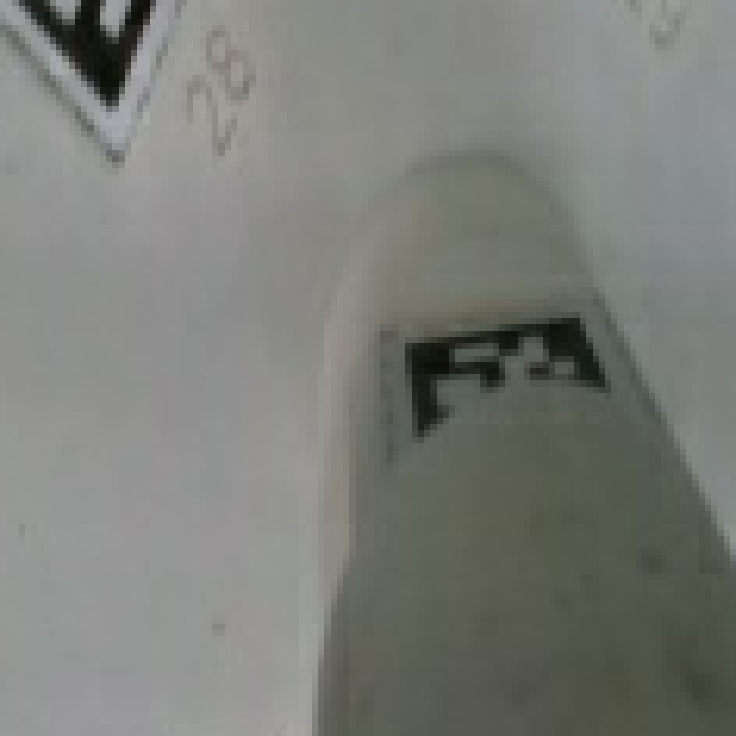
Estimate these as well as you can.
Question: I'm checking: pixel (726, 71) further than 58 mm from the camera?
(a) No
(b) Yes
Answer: (b) Yes

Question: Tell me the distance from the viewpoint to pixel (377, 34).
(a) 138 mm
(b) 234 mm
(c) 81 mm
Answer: (a) 138 mm

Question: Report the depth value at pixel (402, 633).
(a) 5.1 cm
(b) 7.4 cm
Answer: (b) 7.4 cm

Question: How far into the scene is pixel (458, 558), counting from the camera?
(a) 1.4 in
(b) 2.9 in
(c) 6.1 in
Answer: (b) 2.9 in

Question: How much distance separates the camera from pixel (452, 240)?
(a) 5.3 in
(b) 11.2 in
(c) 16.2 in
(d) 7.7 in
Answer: (a) 5.3 in

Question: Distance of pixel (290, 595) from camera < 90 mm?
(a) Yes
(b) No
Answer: (b) No

